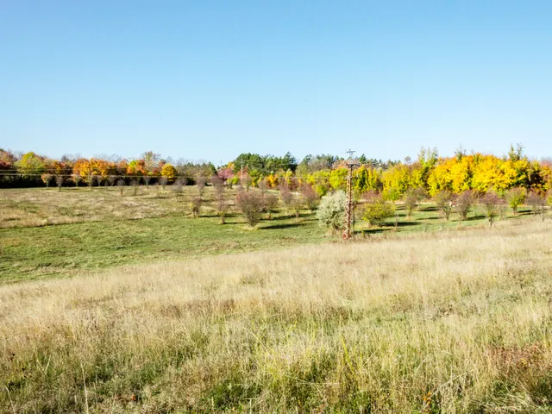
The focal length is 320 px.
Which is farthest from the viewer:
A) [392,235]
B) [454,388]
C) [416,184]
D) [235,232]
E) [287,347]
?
[416,184]

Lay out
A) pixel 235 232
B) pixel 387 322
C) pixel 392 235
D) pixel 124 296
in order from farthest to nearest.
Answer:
pixel 235 232
pixel 392 235
pixel 124 296
pixel 387 322

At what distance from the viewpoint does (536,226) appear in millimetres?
24625

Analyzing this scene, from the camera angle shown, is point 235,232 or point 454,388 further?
point 235,232

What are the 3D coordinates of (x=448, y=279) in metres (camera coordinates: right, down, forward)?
(3.91, 1.63, 7.27)

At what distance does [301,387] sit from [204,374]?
41.4 inches

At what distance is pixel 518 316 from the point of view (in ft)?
14.8

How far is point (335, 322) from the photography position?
17.0 ft

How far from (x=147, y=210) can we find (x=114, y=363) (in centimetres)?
5795

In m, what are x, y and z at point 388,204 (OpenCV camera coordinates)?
(17.32, -0.33, 49.44)

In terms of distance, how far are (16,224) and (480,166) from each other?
81227 mm

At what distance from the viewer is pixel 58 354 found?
4.27 metres

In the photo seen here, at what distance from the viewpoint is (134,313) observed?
6082 millimetres

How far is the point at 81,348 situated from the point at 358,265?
28.3ft

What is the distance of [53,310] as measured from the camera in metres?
6.65

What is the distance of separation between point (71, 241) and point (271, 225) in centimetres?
2720

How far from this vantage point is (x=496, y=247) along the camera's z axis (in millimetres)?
12180

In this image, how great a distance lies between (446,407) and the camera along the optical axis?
2.77 metres

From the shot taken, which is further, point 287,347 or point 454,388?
point 287,347

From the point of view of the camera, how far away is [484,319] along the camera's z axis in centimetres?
448

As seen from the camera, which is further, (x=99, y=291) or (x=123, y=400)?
(x=99, y=291)

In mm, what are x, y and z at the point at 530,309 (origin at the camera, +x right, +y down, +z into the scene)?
(3737, 1498, 4711)

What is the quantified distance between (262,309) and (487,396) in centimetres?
365
